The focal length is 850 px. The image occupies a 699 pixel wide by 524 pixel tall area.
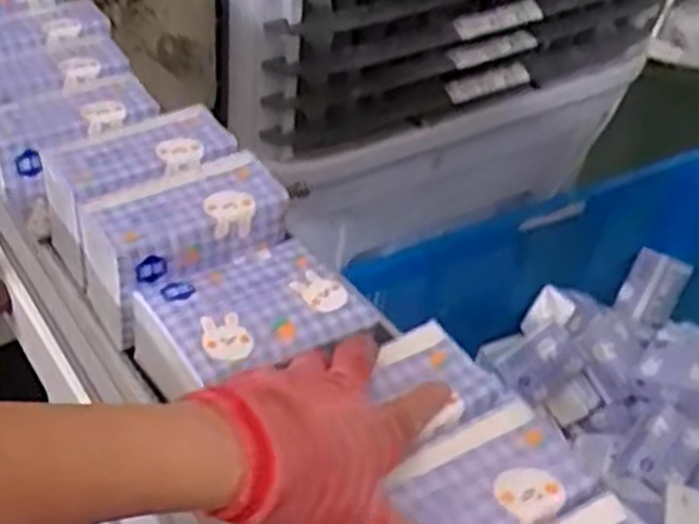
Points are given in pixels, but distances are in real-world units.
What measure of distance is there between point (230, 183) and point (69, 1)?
27.1 centimetres

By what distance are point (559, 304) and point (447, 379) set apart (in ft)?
3.45

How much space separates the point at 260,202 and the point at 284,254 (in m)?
0.04

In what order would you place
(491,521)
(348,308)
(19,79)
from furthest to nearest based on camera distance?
(19,79) → (348,308) → (491,521)

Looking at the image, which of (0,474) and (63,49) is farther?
(63,49)

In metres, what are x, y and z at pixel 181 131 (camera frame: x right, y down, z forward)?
(-0.115, -0.088, 0.577)

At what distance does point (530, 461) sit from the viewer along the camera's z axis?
404 millimetres

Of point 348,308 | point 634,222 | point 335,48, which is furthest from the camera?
point 634,222

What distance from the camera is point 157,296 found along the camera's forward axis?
49.2 cm

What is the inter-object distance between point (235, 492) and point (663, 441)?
1.18 metres

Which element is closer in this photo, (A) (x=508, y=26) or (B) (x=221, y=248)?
(B) (x=221, y=248)

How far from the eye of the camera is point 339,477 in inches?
12.93

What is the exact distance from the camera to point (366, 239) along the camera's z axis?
4.059 ft

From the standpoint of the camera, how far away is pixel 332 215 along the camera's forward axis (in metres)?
1.17

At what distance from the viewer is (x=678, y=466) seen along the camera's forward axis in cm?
133.4

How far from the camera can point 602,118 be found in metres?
1.38

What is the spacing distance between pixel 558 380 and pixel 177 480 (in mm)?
1186

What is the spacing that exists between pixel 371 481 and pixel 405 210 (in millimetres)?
920

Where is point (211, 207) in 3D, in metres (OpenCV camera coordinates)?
(-0.085, -0.033, 0.521)

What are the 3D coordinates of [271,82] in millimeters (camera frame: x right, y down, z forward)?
(-91, -204, 991)

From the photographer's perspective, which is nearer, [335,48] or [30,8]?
[30,8]

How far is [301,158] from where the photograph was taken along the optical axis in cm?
105.8

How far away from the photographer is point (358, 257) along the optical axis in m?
1.25
